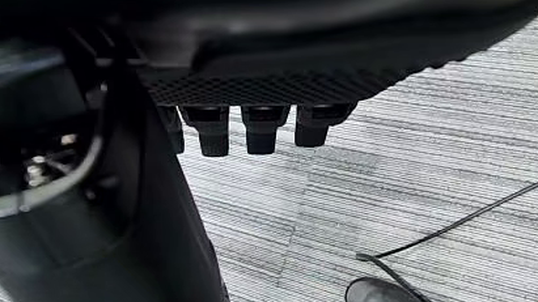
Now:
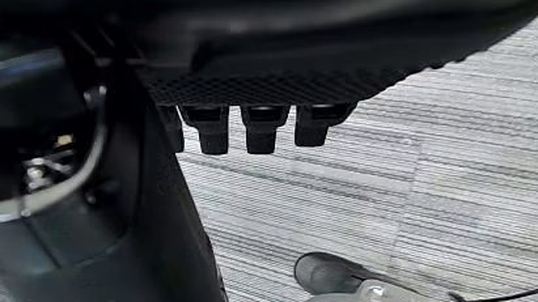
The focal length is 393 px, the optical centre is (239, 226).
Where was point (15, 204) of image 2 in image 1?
on the gripper
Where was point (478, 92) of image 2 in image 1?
hidden
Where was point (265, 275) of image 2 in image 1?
hidden
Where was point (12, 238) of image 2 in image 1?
on the gripper
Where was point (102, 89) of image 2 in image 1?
on the gripper
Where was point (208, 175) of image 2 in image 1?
hidden
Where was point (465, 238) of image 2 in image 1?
[367, 188]
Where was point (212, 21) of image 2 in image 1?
on the gripper
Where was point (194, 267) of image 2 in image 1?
on the gripper
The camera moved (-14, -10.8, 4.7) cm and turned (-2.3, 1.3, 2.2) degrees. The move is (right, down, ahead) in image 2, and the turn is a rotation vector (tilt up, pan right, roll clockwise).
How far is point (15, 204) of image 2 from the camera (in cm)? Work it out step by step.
In image 1: it moves with the camera, so can't triangulate
Depth ~ 4.7 cm
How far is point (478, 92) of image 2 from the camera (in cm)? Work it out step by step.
In image 1: hidden, so can't triangulate
Depth ~ 57.1 cm
